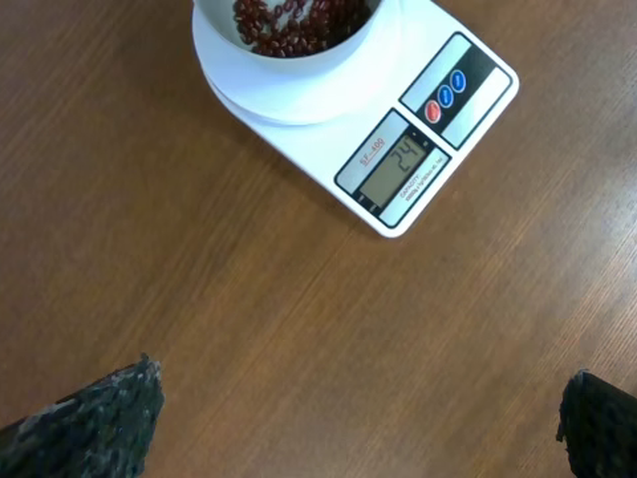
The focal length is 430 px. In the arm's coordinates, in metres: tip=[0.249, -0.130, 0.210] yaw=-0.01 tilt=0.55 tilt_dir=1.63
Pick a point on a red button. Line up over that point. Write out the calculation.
Red button: pixel (434, 110)
Spot straight below the gripper: (379, 315)
Gap right in the picture ~ 0.038 m
Gap up in the picture ~ 0.146 m
Picture right, in the arm's axes = (cos(yaw), sin(yaw)) = (cos(-0.01), sin(-0.01)) = (1.000, -0.010)
Picture up, in the arm's axes = (-sin(yaw), cos(yaw)) = (0.010, 1.000)
Move = gap right * picture right + gap up * picture up = 0.038 * (1.000, -0.010) + 0.146 * (0.010, 1.000) = (0.039, 0.146) m
Target = tip + move = (0.249, -0.130) + (0.039, 0.146) = (0.288, 0.016) m
Length of the move = sqrt(0.039**2 + 0.146**2) = 0.151 m
Lined up before moving (within 0.02 m)? 0.151 >= 0.02, so no
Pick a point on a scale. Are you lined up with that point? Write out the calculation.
Scale: pixel (377, 117)
Spot straight below the gripper: (379, 315)
Gap right in the picture ~ -0.002 m
Gap up in the picture ~ 0.139 m
Picture right, in the arm's axes = (cos(yaw), sin(yaw)) = (cos(-0.01), sin(-0.01)) = (1.000, -0.010)
Picture up, in the arm's axes = (-sin(yaw), cos(yaw)) = (0.010, 1.000)
Move = gap right * picture right + gap up * picture up = -0.002 * (1.000, -0.010) + 0.139 * (0.010, 1.000) = (-0.001, 0.139) m
Target = tip + move = (0.249, -0.130) + (-0.001, 0.139) = (0.248, 0.009) m
Length of the move = sqrt((-0.001)**2 + 0.139**2) = 0.139 m
Lined up (within 0.02 m)? 0.139 >= 0.02, so no
